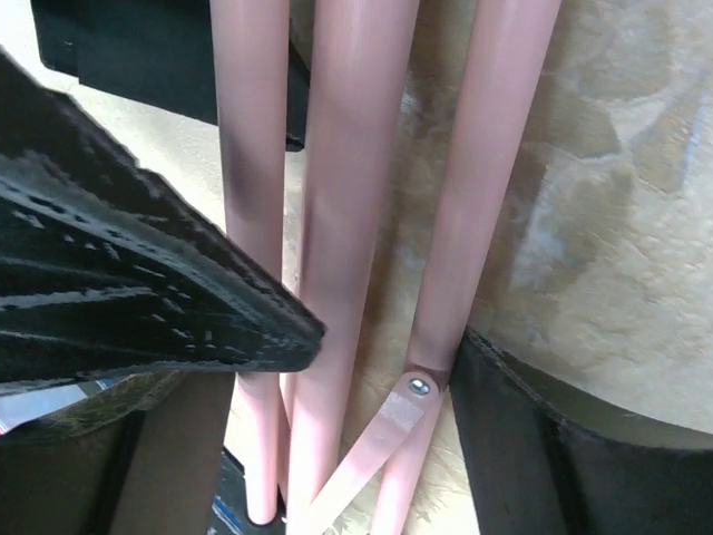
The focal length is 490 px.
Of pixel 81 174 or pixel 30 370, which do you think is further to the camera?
pixel 30 370

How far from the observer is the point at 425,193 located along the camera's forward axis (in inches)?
5.27

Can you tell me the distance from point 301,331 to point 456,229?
42 millimetres

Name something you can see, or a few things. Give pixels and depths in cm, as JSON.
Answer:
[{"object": "legs", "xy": [343, 223], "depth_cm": 10.9}]

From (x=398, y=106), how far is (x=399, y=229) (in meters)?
0.051

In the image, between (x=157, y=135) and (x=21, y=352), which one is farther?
(x=157, y=135)

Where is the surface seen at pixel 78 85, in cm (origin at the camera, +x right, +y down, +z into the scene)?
(-11.6, -7.6, 19.9)

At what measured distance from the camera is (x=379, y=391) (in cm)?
18.4

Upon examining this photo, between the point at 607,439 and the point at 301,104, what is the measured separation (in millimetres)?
102

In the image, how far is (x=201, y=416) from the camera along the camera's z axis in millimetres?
105

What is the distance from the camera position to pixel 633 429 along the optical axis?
70mm

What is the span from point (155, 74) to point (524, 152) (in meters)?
0.094

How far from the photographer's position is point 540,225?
12.1 centimetres

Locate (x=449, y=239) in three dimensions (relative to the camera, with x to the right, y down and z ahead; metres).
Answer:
(0.020, -0.006, 0.108)

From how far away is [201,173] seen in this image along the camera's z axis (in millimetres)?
182

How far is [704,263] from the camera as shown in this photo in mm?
104

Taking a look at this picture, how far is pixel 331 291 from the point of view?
0.120 metres

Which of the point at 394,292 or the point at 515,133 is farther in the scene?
the point at 394,292
